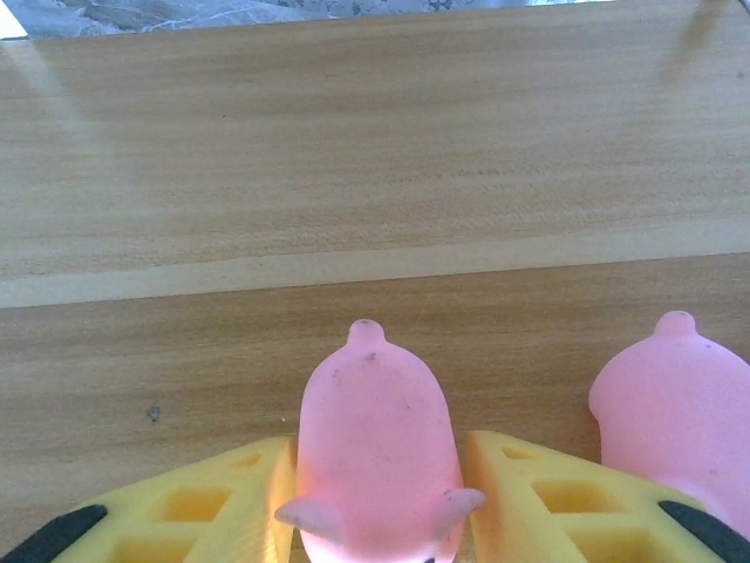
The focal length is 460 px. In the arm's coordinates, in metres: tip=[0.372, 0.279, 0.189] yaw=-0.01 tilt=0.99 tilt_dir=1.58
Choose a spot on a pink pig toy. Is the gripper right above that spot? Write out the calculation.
Pink pig toy: at (383, 497)
Going straight down, the gripper lands at: (381, 455)
Error right in the image ≈ 0.001 m
Error up in the image ≈ -0.010 m
Image right, in the arm's axes = (cos(yaw), sin(yaw)) = (cos(-0.01), sin(-0.01)) = (1.000, -0.010)
Image up, in the arm's axes = (-sin(yaw), cos(yaw)) = (0.010, 1.000)
Move = error right · image right + error up · image up = 0.001 · (1.000, -0.010) + (-0.010) · (0.010, 1.000) = (0.001, -0.010) m
New position = tip + move = (0.372, 0.279) + (0.001, -0.010) = (0.373, 0.269) m
Length of the move = √(0.001² + (-0.010)²) = 0.010 m
Lined up (within 0.02 m)? 0.010 < 0.02, so yes
